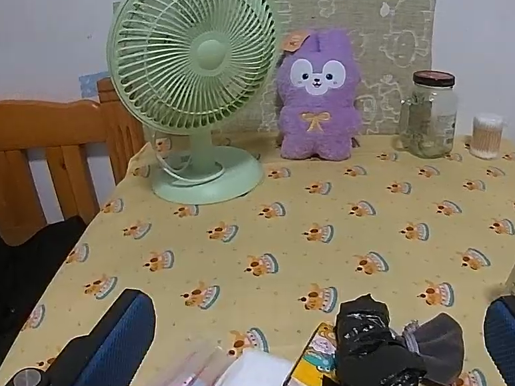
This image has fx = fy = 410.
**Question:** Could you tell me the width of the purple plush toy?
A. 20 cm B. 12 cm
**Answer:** B

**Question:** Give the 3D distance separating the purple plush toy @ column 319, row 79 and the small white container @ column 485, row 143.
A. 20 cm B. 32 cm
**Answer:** B

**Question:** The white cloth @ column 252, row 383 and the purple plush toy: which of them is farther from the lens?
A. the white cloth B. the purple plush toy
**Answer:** B

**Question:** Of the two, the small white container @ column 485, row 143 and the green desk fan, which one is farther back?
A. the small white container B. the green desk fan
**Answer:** A

